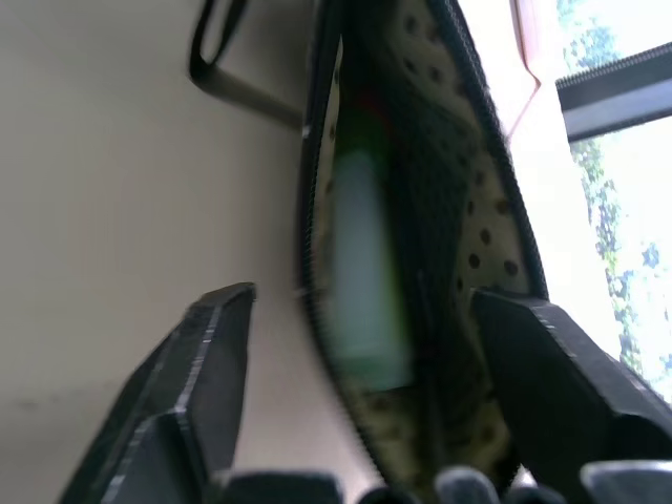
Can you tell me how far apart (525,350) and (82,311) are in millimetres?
100

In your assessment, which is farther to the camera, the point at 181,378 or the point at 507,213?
the point at 507,213

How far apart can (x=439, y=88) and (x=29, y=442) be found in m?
0.12

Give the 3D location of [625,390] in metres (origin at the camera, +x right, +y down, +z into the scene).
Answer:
(0.044, 0.021, 0.061)

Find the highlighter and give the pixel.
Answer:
(362, 264)

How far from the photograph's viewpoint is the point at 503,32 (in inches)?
15.51

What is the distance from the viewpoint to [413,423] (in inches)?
4.72

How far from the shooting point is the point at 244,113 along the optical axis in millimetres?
145

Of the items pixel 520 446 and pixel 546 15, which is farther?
pixel 546 15

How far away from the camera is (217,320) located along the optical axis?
74mm

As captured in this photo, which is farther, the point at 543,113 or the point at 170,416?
the point at 543,113

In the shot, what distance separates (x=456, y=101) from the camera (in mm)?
97

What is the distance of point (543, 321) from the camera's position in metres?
0.07

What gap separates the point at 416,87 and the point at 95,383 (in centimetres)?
11.1

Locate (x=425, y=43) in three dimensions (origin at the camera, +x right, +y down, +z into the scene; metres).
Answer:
(0.023, -0.050, 0.098)

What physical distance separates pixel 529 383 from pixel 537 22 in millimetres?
455

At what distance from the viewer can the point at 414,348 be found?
13.5 cm

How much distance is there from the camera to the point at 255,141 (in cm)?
14.7
